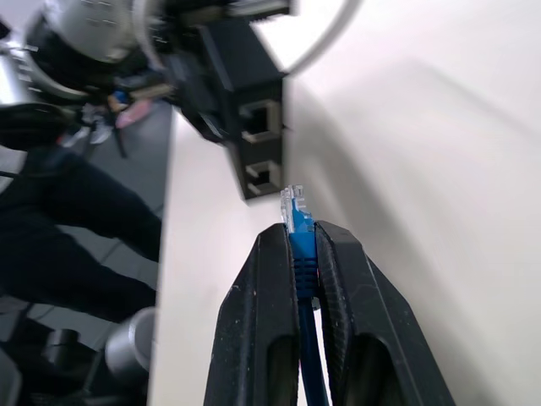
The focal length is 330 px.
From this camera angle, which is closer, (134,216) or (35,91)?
(35,91)

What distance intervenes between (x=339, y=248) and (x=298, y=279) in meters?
0.014

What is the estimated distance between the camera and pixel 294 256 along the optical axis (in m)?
0.085

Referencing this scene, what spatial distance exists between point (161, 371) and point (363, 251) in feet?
0.583

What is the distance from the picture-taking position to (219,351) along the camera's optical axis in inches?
2.40

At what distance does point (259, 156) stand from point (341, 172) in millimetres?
110

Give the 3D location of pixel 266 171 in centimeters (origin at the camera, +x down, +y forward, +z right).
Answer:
(-1.5, 16.1, 0.0)

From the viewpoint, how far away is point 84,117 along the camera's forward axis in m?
0.285

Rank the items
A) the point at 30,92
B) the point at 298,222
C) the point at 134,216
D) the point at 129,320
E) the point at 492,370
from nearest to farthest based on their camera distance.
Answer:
1. the point at 298,222
2. the point at 492,370
3. the point at 30,92
4. the point at 129,320
5. the point at 134,216

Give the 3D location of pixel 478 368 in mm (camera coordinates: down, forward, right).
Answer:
(69, 138, 89)

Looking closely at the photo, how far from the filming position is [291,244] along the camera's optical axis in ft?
0.287

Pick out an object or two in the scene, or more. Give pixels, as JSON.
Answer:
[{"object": "blue Ethernet cable", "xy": [297, 222]}]

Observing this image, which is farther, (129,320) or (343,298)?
(129,320)

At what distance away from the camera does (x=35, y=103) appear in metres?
0.253

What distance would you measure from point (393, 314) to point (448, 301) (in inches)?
4.60

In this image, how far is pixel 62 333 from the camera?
44.0 centimetres

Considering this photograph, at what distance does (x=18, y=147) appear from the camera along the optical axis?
26.8cm

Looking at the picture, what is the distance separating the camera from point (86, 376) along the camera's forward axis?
41.6 cm
